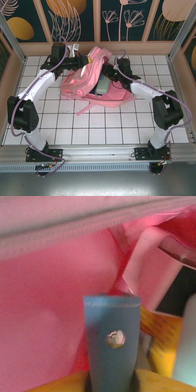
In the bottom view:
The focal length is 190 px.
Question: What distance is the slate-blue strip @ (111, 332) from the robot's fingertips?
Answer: About 34 mm straight-line.

